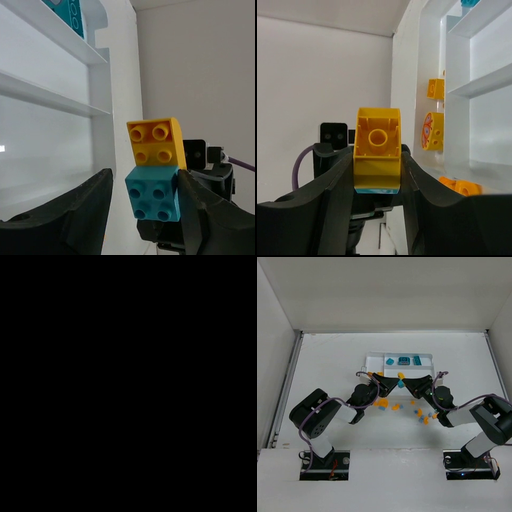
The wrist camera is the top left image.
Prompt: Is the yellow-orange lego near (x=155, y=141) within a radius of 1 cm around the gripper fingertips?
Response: no

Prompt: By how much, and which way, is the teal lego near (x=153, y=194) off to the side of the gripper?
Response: 0.4 cm to the right

